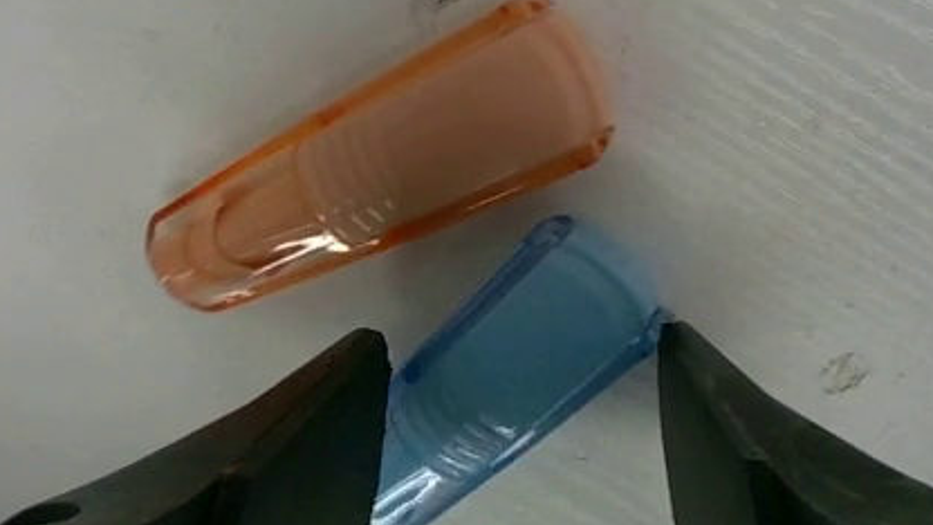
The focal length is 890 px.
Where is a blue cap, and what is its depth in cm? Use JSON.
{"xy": [505, 373], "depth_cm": 14.4}
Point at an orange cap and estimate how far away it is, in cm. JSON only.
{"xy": [382, 151], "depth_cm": 13.6}
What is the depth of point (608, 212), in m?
0.144
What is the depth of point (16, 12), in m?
0.152
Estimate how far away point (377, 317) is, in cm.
15.9
